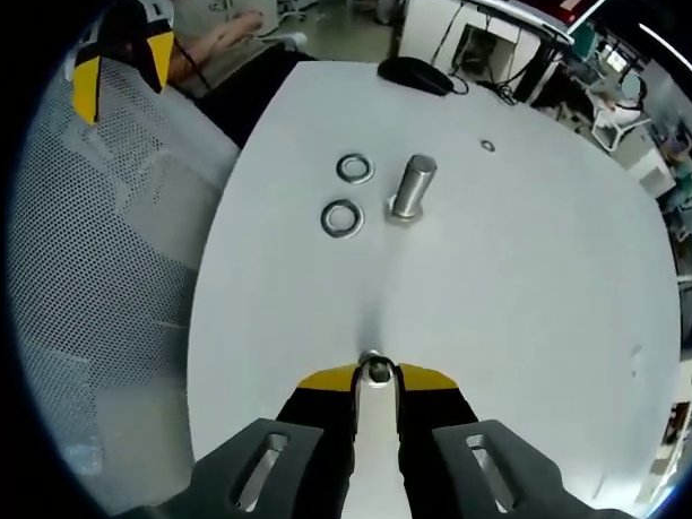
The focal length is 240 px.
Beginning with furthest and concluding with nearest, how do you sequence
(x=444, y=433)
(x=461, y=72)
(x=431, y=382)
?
(x=461, y=72) > (x=431, y=382) > (x=444, y=433)

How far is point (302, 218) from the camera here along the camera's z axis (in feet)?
0.658

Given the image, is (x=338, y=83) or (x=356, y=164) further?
(x=338, y=83)

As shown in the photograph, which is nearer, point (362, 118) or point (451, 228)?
point (451, 228)

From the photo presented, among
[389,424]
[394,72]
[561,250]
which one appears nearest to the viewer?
[389,424]

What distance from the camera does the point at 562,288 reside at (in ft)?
0.577

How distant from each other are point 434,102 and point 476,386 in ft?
1.098

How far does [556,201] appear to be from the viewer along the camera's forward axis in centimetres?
21.1

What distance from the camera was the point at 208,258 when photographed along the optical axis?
0.191 metres

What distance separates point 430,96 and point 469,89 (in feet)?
0.318

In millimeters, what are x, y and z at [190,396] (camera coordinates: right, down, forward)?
(-140, 118, 152)

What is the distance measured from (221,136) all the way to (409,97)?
9.43 inches

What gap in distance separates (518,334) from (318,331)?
0.173m

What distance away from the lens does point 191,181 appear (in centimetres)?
20.6

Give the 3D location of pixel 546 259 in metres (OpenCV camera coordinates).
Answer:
(0.209, -0.001, 0.186)

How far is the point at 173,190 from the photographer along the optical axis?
190mm

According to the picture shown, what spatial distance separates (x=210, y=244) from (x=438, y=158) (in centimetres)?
24.0

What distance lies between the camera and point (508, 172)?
0.220 m

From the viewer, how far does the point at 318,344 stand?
168 mm

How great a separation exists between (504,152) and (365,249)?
22.6 centimetres

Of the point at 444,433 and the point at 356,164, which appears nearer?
the point at 444,433

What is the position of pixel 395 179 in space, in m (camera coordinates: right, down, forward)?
(0.045, -0.076, 0.213)

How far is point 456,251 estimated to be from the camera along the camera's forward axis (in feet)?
0.622
